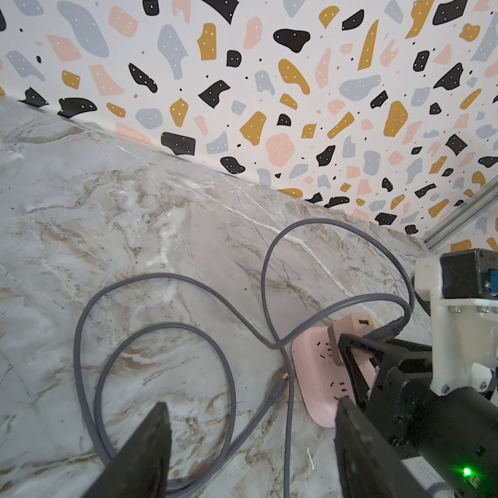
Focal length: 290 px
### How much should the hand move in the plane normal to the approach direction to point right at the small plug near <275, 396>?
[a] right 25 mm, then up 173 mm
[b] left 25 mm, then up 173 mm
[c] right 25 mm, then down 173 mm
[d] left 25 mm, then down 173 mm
c

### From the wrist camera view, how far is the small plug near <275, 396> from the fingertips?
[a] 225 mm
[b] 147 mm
a

